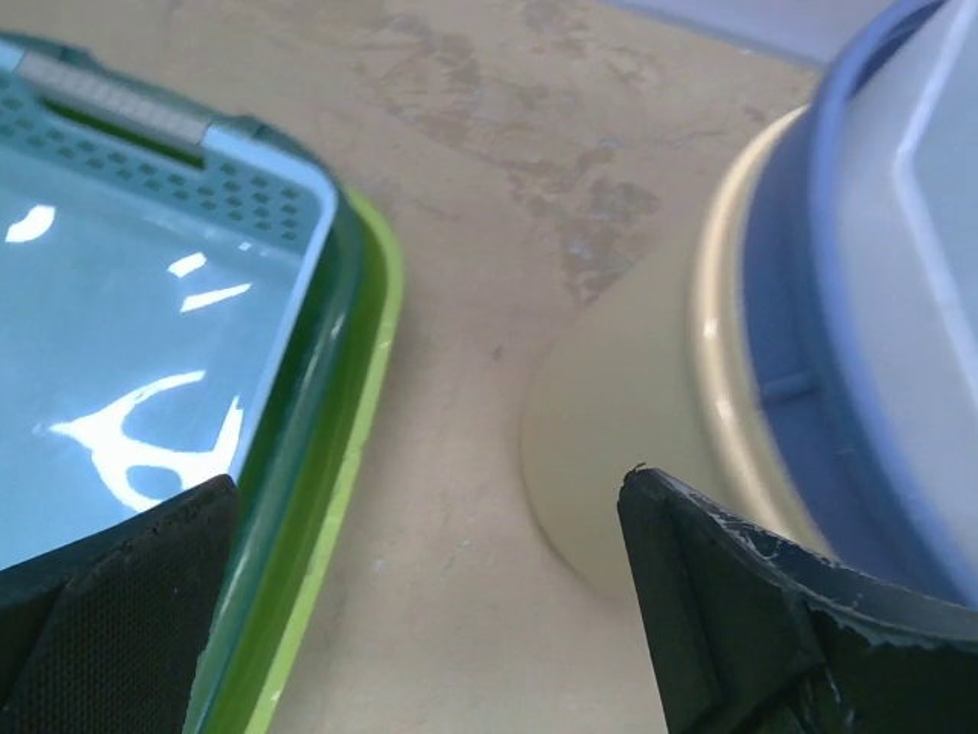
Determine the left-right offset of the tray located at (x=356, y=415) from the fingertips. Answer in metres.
left by 0.052 m
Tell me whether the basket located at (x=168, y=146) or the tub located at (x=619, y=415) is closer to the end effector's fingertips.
the tub
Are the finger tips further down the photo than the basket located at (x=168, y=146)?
yes
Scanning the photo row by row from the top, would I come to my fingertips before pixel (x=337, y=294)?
no
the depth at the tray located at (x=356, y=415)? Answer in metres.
about 0.335 m
